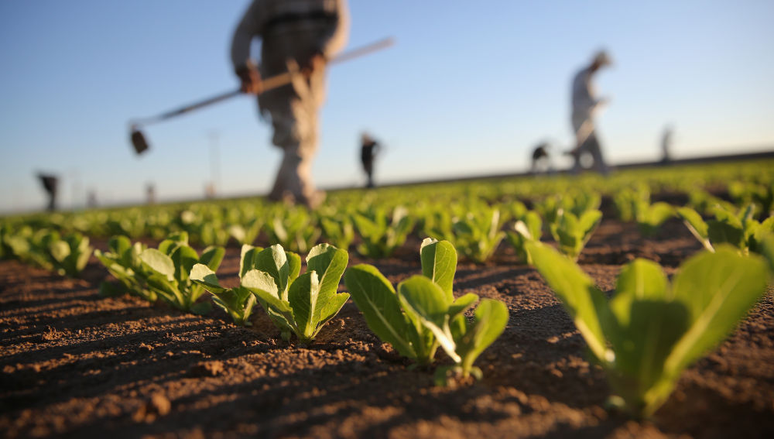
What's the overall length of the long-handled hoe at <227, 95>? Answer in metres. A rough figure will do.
Around 1.5 meters, longest side.
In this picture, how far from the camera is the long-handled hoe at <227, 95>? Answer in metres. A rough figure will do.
Approximately 2.4 meters.
